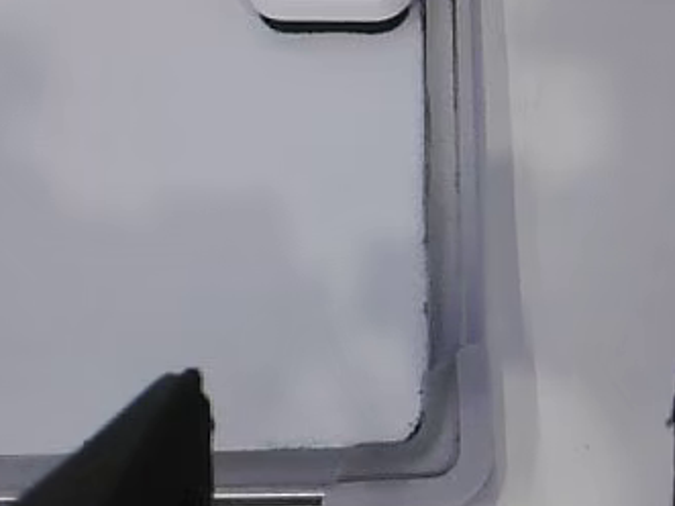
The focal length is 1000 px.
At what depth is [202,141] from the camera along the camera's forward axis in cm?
33.9

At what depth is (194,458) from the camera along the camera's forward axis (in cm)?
11.4

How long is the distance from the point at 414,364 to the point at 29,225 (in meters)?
0.133

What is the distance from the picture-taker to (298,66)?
34.5 centimetres

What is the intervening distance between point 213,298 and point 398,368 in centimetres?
6.3

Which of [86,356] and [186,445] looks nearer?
[186,445]

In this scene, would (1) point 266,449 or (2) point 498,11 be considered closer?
(1) point 266,449

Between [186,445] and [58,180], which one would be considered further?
[58,180]

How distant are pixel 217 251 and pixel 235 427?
0.057 m

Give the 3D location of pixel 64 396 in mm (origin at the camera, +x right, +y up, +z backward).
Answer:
(-79, -42, -308)

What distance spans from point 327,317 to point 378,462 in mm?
49

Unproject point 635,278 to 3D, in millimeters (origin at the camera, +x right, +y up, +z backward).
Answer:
(94, -8, -310)

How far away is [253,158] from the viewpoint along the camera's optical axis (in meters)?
0.333

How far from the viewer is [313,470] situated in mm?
282

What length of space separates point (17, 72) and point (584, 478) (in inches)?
9.11

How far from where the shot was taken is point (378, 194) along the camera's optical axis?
0.321 m

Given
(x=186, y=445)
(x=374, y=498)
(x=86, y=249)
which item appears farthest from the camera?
(x=86, y=249)

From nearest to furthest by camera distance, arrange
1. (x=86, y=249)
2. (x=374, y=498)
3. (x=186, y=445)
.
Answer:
(x=186, y=445) < (x=374, y=498) < (x=86, y=249)

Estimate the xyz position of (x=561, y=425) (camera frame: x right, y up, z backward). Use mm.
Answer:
(66, -51, -293)

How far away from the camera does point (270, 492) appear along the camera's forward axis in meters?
0.282

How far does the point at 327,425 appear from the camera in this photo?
0.958 feet

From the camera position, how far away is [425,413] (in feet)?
0.929

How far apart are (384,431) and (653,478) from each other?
0.079 metres
